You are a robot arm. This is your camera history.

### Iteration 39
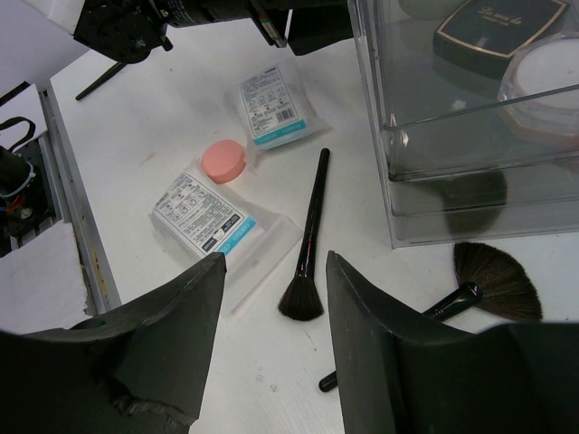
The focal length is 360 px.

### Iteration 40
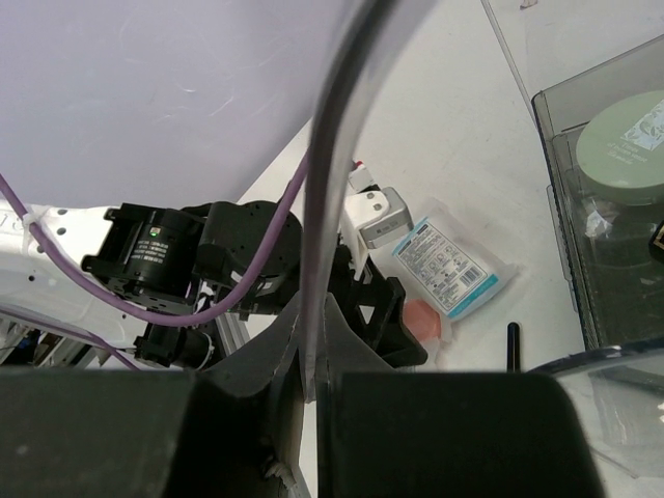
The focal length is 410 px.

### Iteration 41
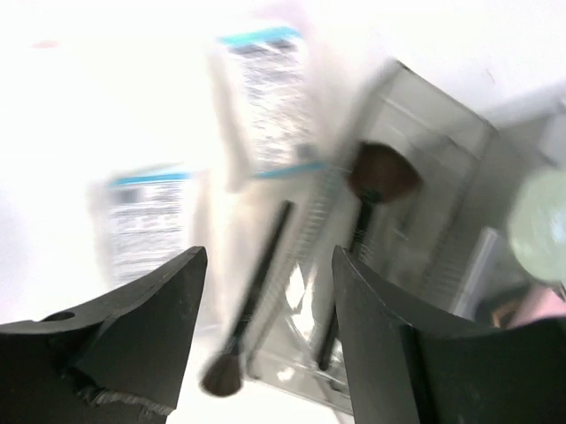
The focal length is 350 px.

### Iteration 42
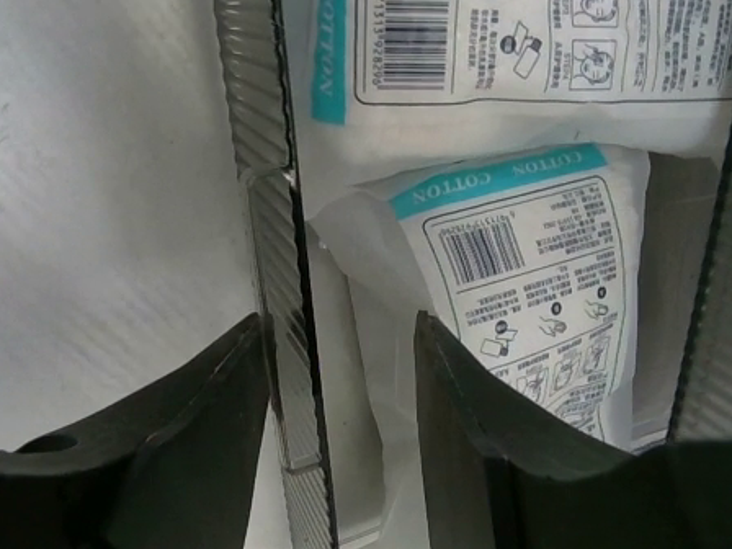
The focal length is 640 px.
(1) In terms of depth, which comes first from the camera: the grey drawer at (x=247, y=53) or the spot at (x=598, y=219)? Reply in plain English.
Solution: The grey drawer at (x=247, y=53), I think.
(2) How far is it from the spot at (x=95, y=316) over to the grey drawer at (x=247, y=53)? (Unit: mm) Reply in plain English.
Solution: Best guess: 80 millimetres.
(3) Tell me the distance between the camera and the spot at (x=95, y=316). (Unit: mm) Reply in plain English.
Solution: Roughly 168 millimetres from the viewpoint.
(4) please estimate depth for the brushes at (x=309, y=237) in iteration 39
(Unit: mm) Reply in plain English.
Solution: I'd say 351 millimetres.
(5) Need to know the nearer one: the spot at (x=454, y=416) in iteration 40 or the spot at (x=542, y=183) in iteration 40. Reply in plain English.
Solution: Pretty sure it's the spot at (x=454, y=416) in iteration 40.
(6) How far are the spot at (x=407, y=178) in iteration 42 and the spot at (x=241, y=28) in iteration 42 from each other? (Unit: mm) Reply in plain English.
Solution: They're about 49 millimetres apart.
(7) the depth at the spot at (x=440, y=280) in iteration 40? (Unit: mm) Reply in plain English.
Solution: Somewhere near 417 millimetres.
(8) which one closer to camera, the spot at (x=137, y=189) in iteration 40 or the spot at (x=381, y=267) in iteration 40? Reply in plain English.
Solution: Looks like the spot at (x=381, y=267) in iteration 40.
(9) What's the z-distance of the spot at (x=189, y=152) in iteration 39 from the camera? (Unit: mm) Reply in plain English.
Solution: 480 millimetres, roughly.
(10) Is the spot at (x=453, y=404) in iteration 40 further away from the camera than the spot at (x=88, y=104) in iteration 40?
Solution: no
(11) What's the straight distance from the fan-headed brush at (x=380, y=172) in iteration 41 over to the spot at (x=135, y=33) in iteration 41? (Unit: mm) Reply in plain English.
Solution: About 253 millimetres apart.
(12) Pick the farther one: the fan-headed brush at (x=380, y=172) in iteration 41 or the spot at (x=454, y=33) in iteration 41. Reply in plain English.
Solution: I think the spot at (x=454, y=33) in iteration 41.
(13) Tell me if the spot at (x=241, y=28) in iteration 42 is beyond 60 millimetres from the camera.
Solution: yes
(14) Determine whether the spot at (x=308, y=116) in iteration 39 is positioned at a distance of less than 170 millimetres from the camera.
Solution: no
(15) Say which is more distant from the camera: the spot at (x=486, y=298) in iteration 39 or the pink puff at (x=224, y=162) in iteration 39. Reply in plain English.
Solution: I'd go with the pink puff at (x=224, y=162) in iteration 39.
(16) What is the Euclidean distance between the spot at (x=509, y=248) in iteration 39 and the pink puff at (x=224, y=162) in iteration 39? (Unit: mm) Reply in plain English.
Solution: I'd say 309 millimetres.
